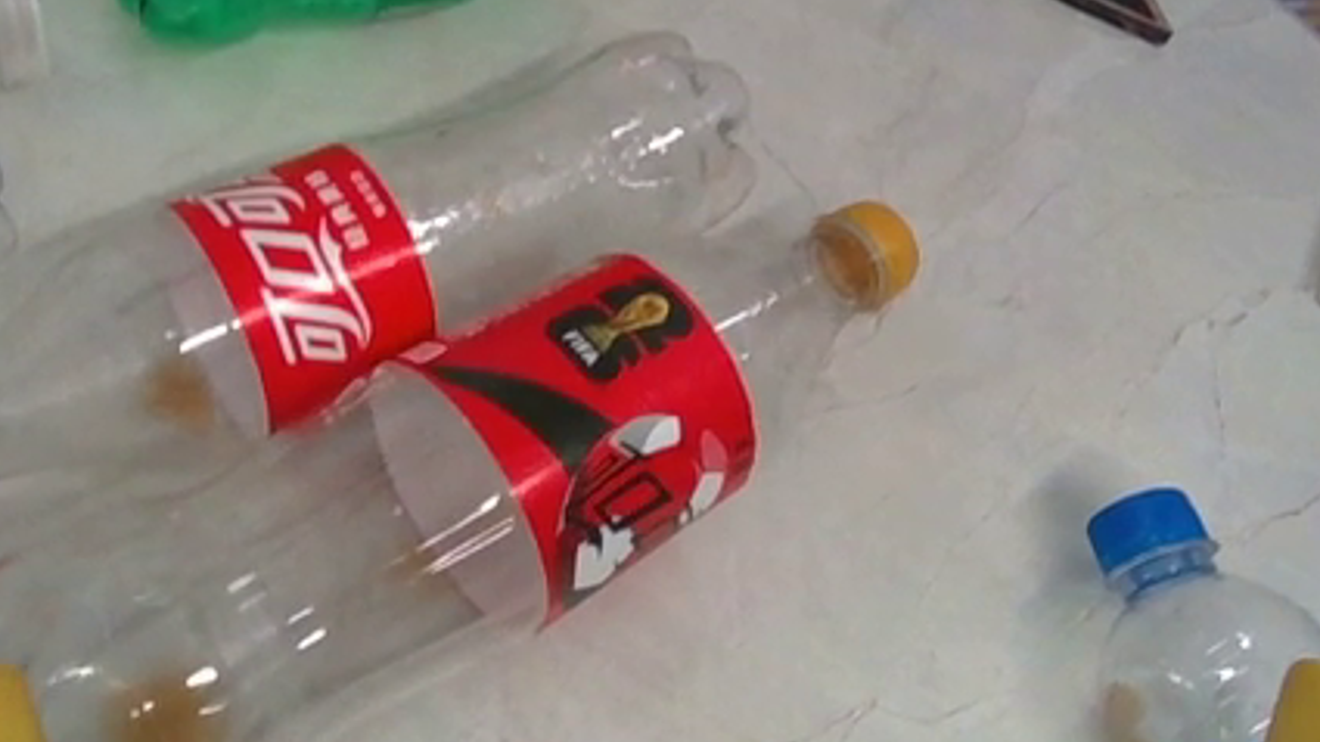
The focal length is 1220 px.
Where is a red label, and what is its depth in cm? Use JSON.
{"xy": [305, 243], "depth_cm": 27.7}
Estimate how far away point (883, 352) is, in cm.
38.2
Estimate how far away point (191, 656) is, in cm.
23.7
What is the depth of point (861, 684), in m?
0.32
